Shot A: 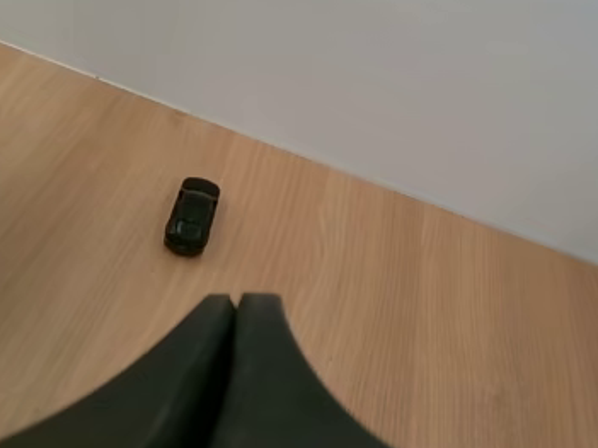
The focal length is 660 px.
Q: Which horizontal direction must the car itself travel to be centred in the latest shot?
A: Right
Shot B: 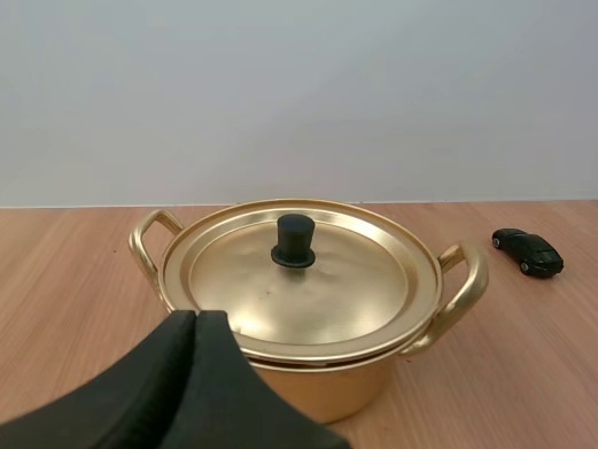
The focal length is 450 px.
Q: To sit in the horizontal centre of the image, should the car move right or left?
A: Left
